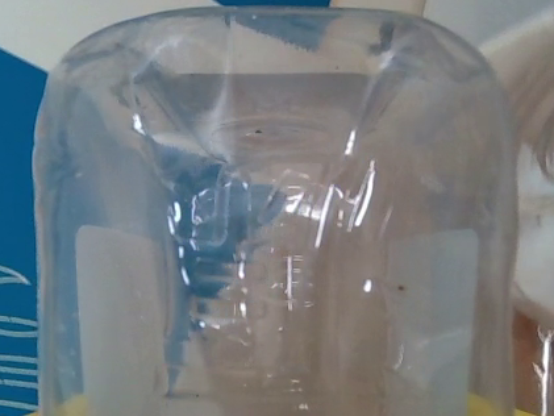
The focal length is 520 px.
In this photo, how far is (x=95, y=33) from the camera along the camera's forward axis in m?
0.365

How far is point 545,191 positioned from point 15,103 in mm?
395

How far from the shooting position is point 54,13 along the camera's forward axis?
34.9cm

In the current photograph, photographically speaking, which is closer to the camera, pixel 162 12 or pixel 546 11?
pixel 162 12

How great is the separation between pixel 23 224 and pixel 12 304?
0.051 meters

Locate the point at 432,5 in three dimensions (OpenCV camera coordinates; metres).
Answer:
(0.177, -0.230, 0.593)

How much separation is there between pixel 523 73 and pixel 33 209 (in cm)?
42.1

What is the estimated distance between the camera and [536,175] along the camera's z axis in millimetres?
424

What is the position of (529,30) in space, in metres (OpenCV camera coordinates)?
(0.232, -0.163, 0.479)

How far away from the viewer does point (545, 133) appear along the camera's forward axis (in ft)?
1.410

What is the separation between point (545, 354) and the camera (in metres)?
0.367

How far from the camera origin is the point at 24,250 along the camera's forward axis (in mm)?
328

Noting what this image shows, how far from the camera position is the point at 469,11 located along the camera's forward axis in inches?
21.49

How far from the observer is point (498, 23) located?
1.675ft

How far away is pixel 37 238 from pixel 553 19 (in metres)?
0.463

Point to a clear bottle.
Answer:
(267,270)
